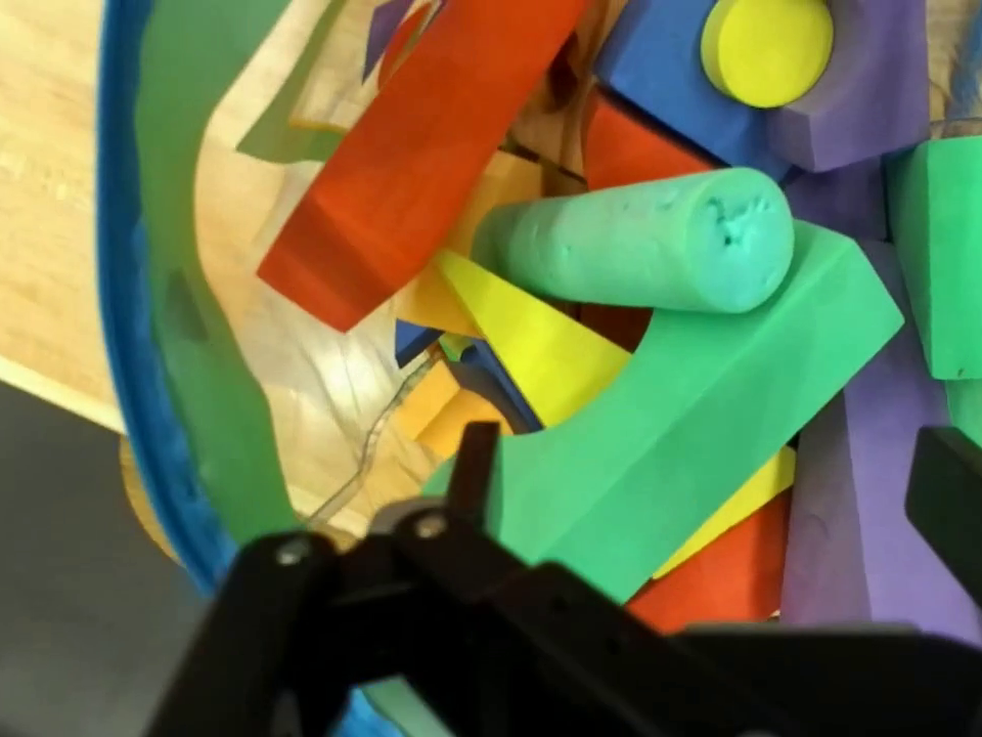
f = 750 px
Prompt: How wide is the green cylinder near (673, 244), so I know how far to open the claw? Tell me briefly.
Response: Around 3.5 cm across.

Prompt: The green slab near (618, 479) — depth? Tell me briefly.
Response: Roughly 20.8 cm.

